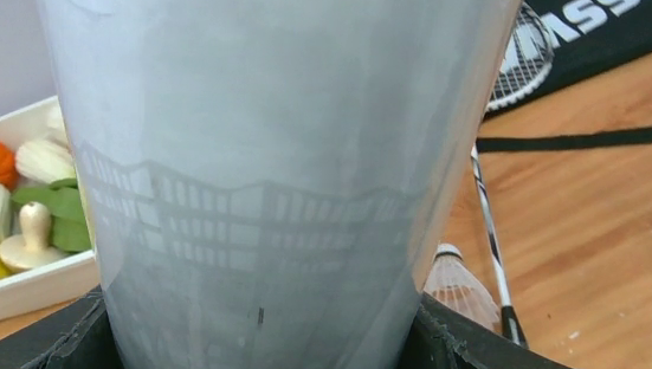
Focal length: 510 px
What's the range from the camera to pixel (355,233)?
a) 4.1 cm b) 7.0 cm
b
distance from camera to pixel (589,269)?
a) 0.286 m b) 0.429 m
b
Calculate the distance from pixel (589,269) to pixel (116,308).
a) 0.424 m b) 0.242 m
a
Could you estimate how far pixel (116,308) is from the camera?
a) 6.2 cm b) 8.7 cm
b
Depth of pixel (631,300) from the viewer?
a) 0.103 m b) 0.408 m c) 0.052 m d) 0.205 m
b
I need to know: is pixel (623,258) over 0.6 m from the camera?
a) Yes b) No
b
